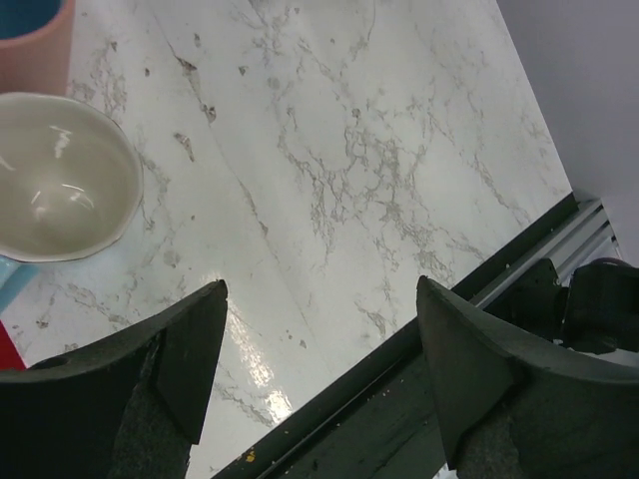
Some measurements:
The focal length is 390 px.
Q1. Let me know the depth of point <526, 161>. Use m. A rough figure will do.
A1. 0.57 m

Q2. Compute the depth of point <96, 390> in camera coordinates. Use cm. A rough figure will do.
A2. 7 cm

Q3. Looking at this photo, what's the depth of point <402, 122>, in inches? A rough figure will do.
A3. 18 in

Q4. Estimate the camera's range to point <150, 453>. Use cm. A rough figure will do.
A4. 9 cm

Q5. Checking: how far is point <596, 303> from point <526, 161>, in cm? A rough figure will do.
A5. 26 cm

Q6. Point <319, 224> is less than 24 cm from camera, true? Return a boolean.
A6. False

